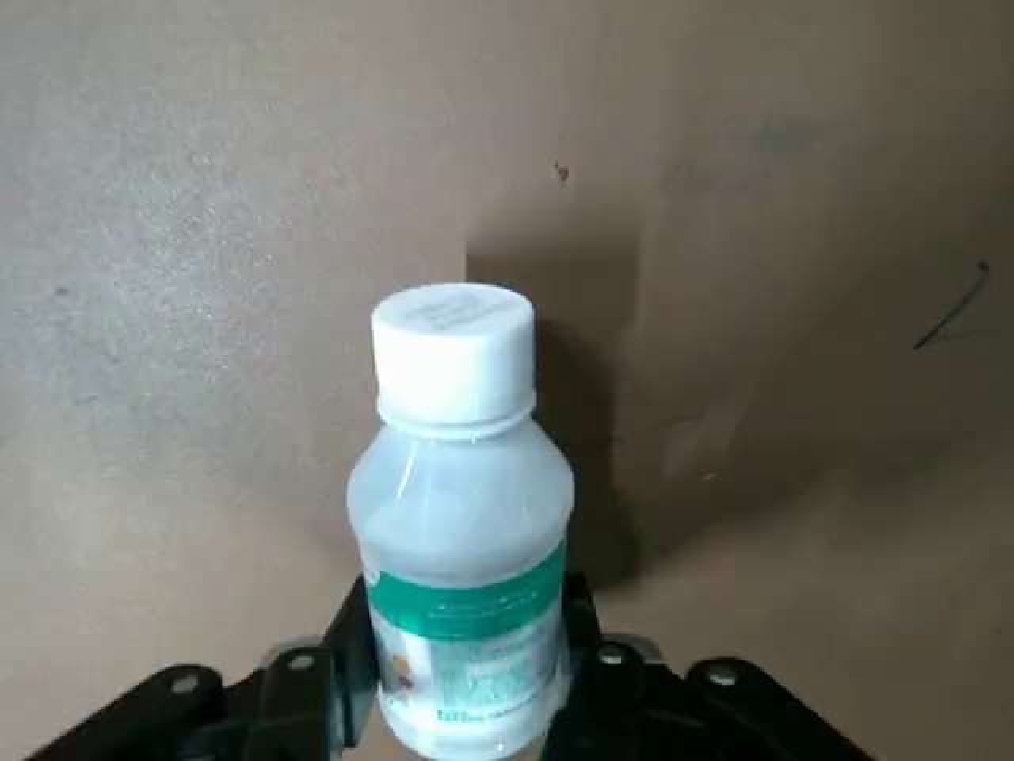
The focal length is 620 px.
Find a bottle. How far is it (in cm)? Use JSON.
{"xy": [460, 495], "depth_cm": 10.7}
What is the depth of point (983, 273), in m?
0.122
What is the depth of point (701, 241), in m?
0.123
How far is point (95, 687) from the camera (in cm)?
20.6
